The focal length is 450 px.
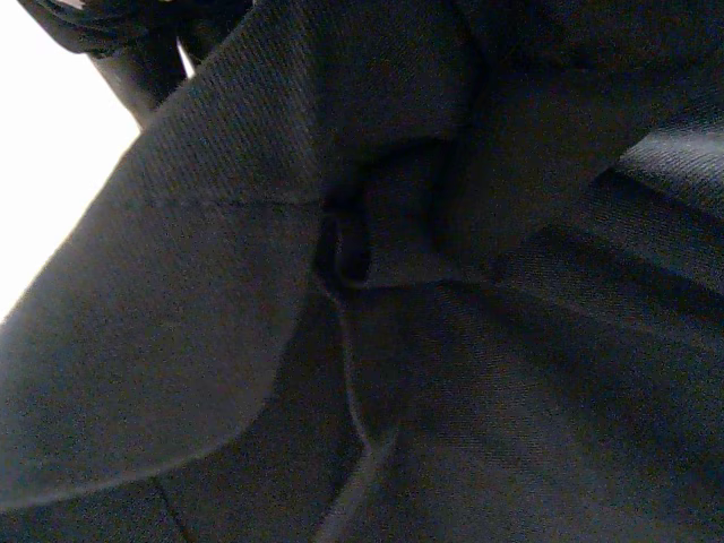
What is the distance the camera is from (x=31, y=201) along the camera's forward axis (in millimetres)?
568

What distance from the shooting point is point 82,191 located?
57.7 centimetres

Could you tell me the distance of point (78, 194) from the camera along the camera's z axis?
1.892 feet

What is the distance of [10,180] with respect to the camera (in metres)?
0.56

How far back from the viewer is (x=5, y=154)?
21.75 inches

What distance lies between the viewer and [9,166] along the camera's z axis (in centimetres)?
55.7

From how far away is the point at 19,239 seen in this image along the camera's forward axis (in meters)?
0.55

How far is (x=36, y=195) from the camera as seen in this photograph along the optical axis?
1.869ft

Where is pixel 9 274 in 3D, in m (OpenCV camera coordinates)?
(-0.432, -0.001, 0.537)

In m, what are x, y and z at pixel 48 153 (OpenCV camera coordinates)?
(-0.406, -0.157, 0.567)

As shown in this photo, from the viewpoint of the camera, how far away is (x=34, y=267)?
1.810 feet
